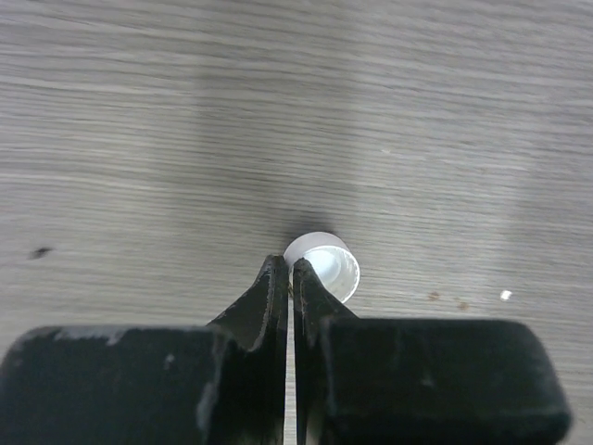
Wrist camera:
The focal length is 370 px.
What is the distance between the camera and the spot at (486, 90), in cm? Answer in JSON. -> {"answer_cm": 14.3}
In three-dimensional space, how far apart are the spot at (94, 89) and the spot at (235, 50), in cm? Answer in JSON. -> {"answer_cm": 5.5}
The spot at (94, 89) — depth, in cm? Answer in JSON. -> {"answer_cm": 13.5}
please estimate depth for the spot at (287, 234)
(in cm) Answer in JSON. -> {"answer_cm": 15.9}
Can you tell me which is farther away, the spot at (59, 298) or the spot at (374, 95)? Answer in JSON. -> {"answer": "spot at (59, 298)"}
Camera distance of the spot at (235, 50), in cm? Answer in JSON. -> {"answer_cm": 13.3}
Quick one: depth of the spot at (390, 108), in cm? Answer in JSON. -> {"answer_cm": 14.3}
